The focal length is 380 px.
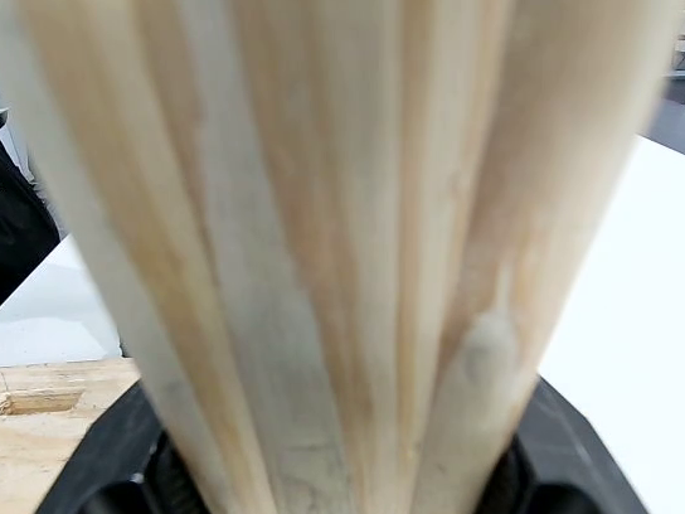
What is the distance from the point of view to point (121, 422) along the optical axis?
0.197 ft

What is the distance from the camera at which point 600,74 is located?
0.04 meters

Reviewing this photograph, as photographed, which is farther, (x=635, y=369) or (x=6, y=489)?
(x=635, y=369)

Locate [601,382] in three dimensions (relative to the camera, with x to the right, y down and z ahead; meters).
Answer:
(0.144, 0.070, 0.209)

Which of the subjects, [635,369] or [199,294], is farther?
[635,369]

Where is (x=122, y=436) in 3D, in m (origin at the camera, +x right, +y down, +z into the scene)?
(-0.034, 0.028, 0.057)

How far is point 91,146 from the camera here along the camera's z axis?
3.7 centimetres

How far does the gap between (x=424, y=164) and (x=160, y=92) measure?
0.95 inches

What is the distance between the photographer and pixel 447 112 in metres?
0.04

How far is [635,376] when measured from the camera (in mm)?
212

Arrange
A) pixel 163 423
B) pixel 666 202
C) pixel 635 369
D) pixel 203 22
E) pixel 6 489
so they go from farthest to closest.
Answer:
pixel 666 202 → pixel 635 369 → pixel 6 489 → pixel 163 423 → pixel 203 22

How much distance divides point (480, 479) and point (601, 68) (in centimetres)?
5.4

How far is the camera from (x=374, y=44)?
3.4cm

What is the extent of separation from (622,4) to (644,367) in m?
0.25

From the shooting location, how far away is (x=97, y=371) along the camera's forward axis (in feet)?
0.67

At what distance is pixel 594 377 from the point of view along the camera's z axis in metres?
0.21

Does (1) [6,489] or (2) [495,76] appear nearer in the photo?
(2) [495,76]

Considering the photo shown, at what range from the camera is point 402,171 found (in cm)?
3.7

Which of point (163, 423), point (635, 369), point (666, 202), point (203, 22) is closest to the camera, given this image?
point (203, 22)

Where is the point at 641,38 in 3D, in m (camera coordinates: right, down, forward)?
(0.026, -0.019, 0.035)

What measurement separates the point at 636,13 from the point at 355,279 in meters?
0.03

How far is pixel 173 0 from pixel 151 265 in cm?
2.4
